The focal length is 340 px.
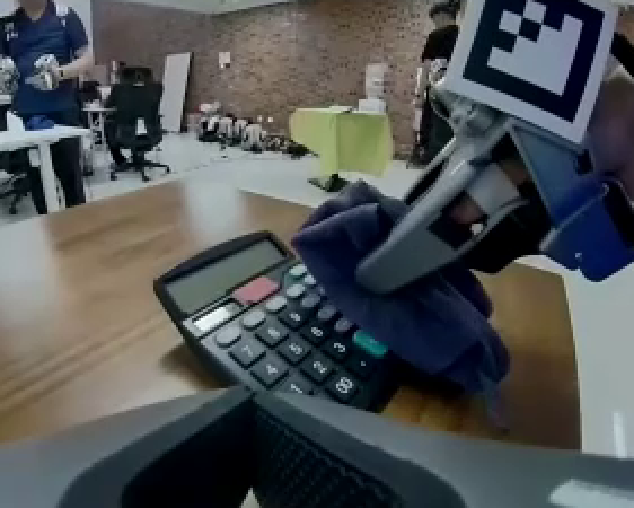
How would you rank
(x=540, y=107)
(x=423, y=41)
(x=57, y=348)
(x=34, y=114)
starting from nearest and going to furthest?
(x=540, y=107) < (x=57, y=348) < (x=34, y=114) < (x=423, y=41)

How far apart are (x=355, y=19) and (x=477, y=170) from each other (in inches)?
210.33

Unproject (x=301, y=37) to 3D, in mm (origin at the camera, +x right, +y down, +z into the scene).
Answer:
(-137, -3367, 4702)

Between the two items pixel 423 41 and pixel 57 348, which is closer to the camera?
pixel 57 348

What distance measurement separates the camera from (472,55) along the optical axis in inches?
5.11

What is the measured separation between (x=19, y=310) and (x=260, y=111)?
229.05 inches

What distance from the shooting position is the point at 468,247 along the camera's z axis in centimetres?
17.6

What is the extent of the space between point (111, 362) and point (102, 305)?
0.068 metres

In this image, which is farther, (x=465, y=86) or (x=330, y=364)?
(x=330, y=364)

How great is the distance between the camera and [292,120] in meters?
3.496

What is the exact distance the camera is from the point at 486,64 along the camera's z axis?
0.424 ft

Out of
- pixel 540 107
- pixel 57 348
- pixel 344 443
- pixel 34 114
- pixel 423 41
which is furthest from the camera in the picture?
pixel 423 41

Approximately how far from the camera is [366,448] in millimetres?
79

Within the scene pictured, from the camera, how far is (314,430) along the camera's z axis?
0.282ft

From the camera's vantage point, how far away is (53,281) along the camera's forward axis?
0.249m

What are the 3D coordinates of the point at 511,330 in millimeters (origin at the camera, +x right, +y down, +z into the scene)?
(163, 65, 273)

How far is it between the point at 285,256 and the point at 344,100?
5100 millimetres

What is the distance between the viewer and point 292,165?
4125 millimetres

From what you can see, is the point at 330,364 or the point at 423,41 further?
the point at 423,41

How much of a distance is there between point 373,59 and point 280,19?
1.705 meters

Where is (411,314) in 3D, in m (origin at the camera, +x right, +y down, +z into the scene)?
(0.058, 0.037, 0.207)

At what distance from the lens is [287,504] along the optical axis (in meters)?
0.090

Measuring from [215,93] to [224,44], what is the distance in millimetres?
929
